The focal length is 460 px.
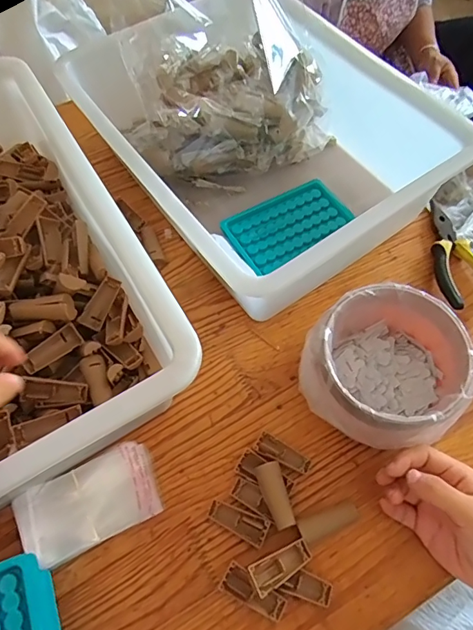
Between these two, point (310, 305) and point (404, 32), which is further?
point (404, 32)

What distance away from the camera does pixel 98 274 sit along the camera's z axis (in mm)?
414

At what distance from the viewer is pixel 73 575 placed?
36.8 centimetres

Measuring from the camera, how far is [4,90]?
48.4cm

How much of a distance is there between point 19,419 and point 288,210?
32.8 centimetres

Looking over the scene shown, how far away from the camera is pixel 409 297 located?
0.381 metres

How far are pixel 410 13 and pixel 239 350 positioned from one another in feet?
3.293

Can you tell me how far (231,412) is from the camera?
421mm

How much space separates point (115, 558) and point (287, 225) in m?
0.347

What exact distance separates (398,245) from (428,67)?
2.496 ft

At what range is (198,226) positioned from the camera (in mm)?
378

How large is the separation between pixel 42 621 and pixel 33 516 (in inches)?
2.99

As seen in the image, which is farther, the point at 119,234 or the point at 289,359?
the point at 289,359

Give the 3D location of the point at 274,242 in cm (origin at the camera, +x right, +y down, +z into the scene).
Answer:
(4.0, -7.6, 47.7)

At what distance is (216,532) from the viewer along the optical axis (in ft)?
1.235

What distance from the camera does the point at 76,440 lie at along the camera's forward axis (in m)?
0.293

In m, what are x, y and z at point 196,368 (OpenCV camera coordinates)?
(-0.028, 0.036, 0.317)

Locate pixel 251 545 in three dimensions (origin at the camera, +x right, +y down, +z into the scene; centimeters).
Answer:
(1.2, 18.2, 36.7)

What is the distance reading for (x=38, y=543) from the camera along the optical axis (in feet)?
1.200

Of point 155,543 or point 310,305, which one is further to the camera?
point 310,305

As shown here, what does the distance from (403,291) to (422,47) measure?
961 mm
